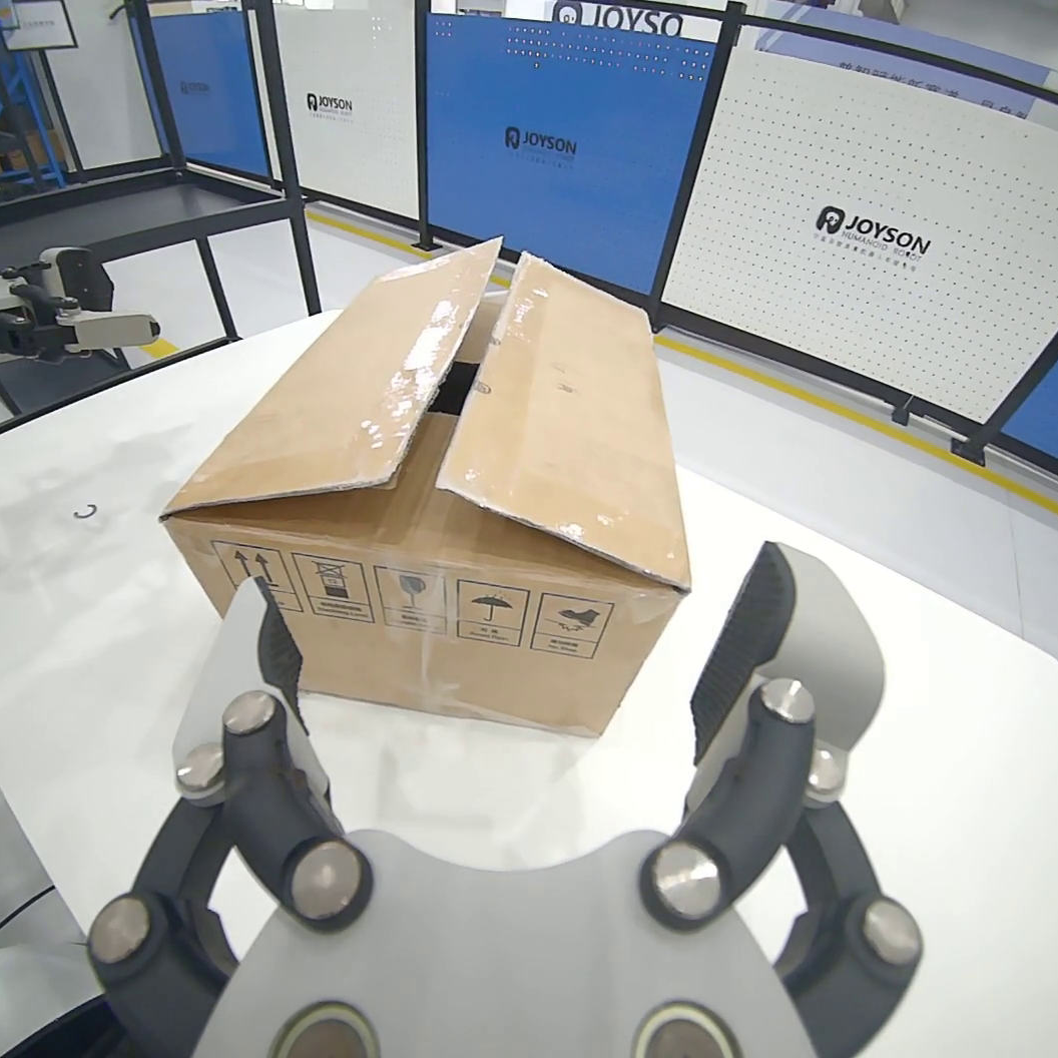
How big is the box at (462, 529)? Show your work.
Real size ≈ 36.6 cm
Endpoints: (317, 690), (647, 325)
Size in the image = sqrt((647 - 317)^2 + (690 - 325)^2) = 492 px
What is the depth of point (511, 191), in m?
2.423
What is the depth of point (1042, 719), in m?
0.363
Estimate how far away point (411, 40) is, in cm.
221.6
